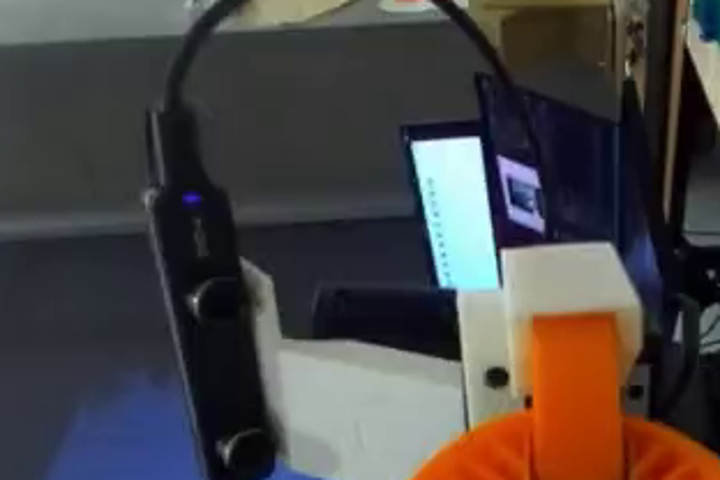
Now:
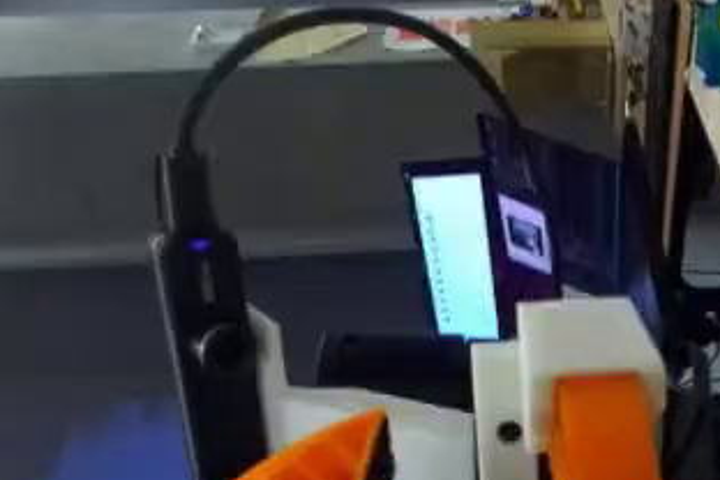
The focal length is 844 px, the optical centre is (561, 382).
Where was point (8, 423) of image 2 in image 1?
[14, 393]
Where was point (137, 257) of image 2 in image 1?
[137, 224]
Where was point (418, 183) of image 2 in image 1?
[418, 147]
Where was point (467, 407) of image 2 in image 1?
[456, 354]
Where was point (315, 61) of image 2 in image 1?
[311, 24]
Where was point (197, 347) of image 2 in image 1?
[191, 301]
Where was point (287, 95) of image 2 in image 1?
[283, 60]
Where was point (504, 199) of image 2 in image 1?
[502, 161]
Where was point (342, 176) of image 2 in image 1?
[341, 141]
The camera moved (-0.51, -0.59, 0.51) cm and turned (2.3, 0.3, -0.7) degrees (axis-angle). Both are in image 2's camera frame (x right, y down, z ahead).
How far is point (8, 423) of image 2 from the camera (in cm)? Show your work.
In image 1: (14, 393)
Lens distortion: small
Without the rotation = (14, 393) rotated by (-2.3, -0.3, 0.7) degrees = (7, 420)
Parallax in y = 420 − 423 = -3 px, too small to triangulate
Estimated depth ≈ 254.4 cm
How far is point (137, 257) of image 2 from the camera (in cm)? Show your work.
In image 1: (137, 224)
Lens distortion: small
Without the rotation = (137, 224) rotated by (-2.3, -0.3, 0.7) degrees = (136, 253)
Parallax in y = 253 − 257 = -4 px, too small to triangulate
Estimated depth ≈ 314.8 cm
